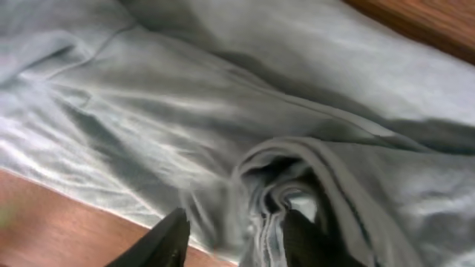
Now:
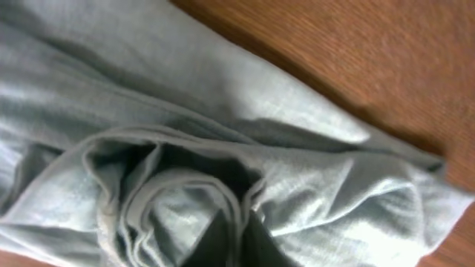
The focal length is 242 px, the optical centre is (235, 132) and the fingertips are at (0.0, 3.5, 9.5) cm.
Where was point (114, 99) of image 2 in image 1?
[285, 107]
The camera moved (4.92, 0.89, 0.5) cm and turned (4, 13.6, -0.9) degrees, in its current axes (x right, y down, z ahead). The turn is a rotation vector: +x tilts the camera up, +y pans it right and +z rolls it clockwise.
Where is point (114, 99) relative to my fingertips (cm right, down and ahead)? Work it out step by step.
In image 1: (285, 107)
Lens distortion: small
With the camera's turn undone = (285, 107) rotated by (-4, -13.6, 0.9) degrees = (227, 125)
Shift in x = 227 − 114 = 113 px
Pixels from centre = 227 − 235 = -8 px
Depth = (focal length × move right − pixels from centre × move ahead) / shift = (242 × 4.92 − (-8) × 0.5) / 113 = (1190.64 − (-4)) / 113 = 1194.64 / 113 = 10.6 cm
Right of the camera = (x − centre x) × depth / focal length = (114 − 235) × 10.6 / 242 = -5.3 cm
Down from the camera = (y − centre y) × depth / focal length = (99 − 132) × 10.6 / 242 = -1.4 cm
From the fingertips = (right, down, depth) − fingertips = (-5.3, -1.4, 10.6) − (0.0, 3.5, 9.5) = (-5.3, -4.9, 1.1) cm
If I closed now, would that point be between the fingertips? no
